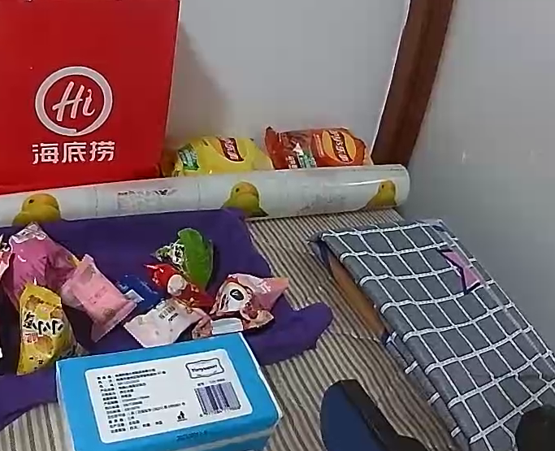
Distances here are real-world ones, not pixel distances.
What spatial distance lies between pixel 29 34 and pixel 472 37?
26.36 inches

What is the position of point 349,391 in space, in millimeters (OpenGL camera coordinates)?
(18, -38, -112)

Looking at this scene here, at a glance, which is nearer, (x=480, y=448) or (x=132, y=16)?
(x=480, y=448)

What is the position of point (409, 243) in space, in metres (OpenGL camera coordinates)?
(0.180, -0.022, -0.659)

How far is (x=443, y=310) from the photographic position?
573 mm

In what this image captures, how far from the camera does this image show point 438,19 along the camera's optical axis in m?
0.781

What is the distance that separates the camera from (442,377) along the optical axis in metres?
0.466

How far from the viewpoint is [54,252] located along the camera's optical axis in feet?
1.433

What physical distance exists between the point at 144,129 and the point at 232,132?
0.234 metres

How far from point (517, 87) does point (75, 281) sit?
2.230 ft

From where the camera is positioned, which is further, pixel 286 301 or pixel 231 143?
pixel 231 143

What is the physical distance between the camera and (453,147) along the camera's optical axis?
32.59 inches

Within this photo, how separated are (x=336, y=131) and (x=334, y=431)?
0.736 meters

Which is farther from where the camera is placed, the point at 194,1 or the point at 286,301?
the point at 194,1

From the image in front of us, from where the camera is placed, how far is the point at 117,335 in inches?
17.50

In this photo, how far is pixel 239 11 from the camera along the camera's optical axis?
2.176 ft

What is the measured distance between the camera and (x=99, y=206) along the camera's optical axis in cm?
52.4

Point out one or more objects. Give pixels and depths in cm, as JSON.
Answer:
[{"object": "printed roll", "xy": [97, 204], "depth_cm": 52.3}, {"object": "purple cloth", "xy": [227, 253], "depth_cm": 56.9}, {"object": "blue box", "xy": [166, 419], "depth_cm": 32.5}, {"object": "red paper bag", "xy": [69, 90], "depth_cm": 48.2}, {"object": "folded checked cloth", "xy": [447, 326], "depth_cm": 54.8}]
